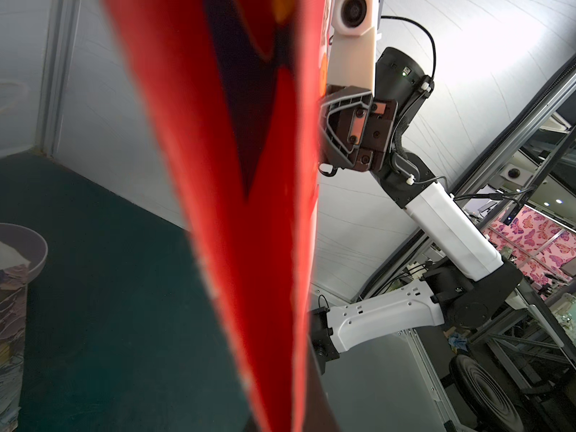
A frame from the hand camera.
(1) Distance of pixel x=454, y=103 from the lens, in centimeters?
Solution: 57.6 cm
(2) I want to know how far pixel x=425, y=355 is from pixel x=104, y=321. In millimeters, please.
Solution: 950 mm
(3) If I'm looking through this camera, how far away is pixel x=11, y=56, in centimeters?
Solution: 47.7 cm
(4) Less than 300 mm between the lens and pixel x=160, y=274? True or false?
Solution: false
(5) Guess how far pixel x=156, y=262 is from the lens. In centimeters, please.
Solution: 55.0 cm
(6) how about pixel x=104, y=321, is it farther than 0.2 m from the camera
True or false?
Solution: true
